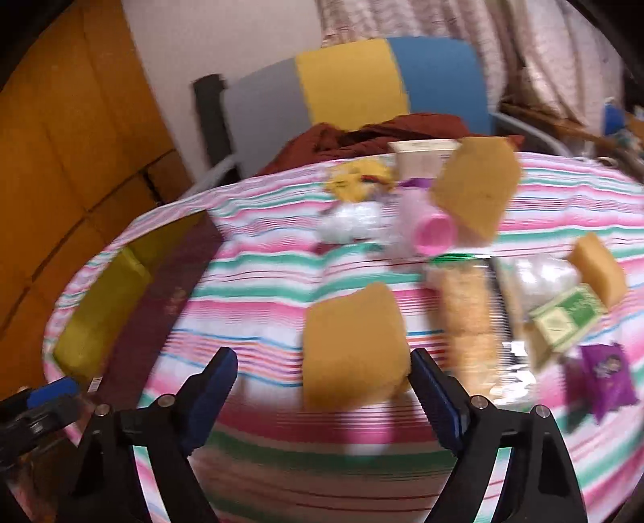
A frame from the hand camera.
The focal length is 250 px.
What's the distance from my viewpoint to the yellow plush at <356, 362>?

Looks like 11.1 cm.

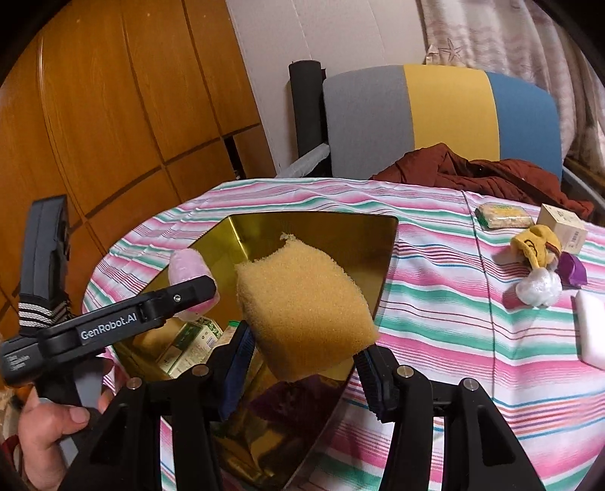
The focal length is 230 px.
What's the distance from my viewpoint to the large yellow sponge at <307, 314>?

Looks like 8.8 cm.

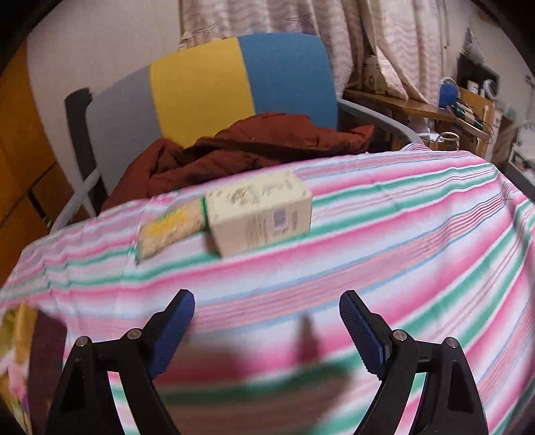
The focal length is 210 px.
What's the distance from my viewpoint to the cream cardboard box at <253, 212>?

Looks like 17.4 cm.

